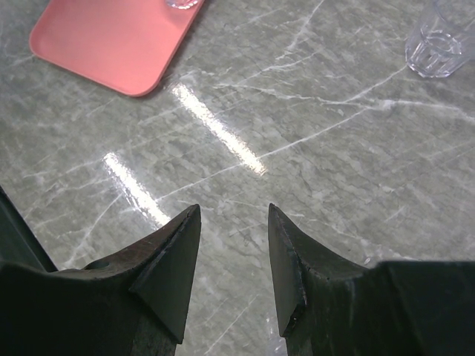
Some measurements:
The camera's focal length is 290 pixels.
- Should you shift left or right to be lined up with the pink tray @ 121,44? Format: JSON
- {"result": "left"}
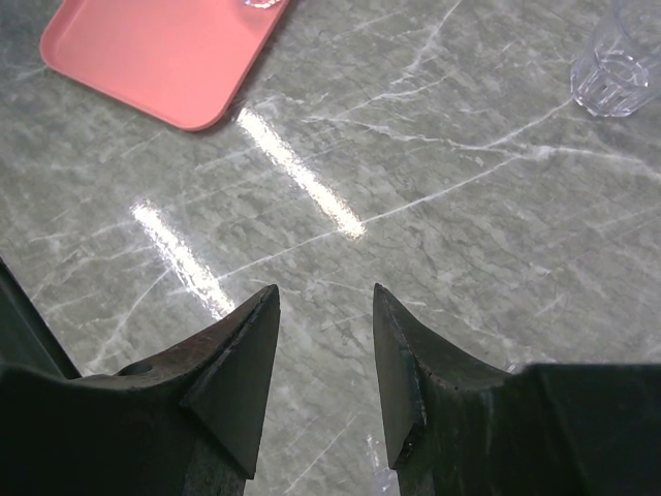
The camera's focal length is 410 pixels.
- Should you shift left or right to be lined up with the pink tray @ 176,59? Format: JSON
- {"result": "left"}
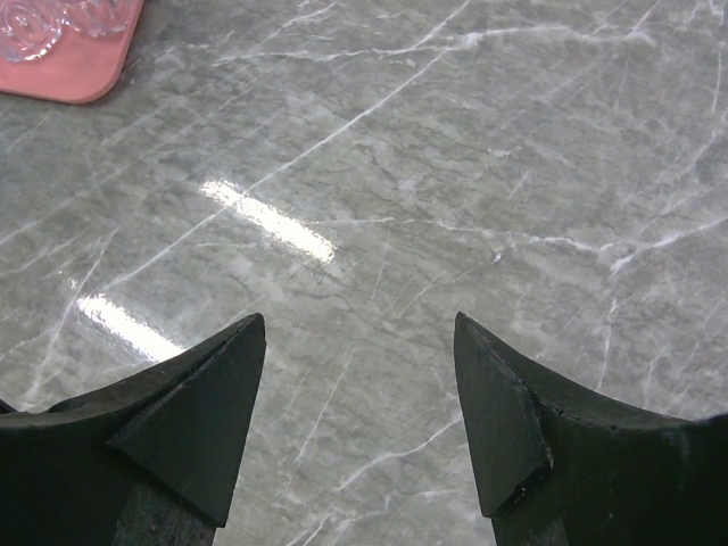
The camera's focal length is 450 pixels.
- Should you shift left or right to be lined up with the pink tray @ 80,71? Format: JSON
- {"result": "left"}
